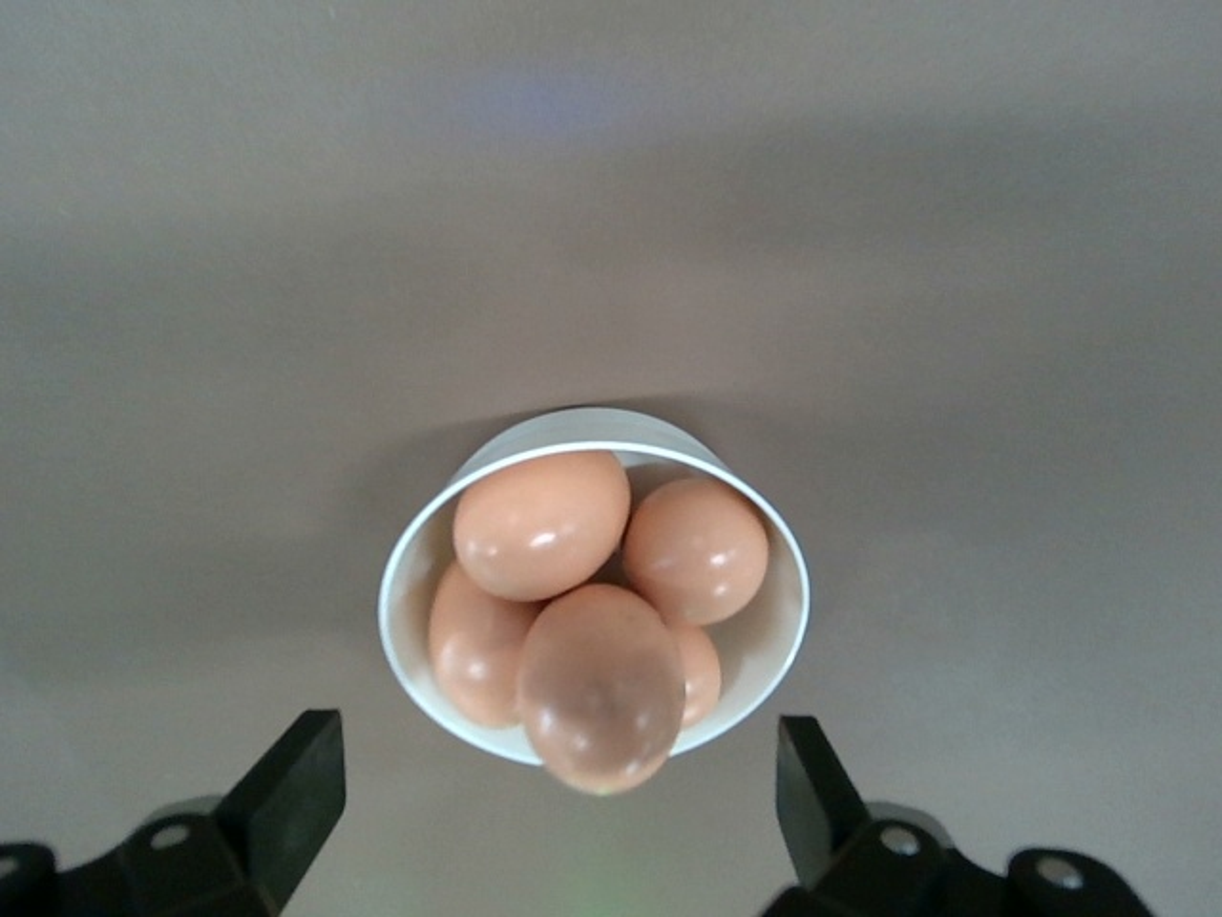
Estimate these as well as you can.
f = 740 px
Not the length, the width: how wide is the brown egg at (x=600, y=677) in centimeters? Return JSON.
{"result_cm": 4.1}
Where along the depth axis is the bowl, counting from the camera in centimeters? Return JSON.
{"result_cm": 22.8}
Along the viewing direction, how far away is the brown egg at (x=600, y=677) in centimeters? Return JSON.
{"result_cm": 17.7}
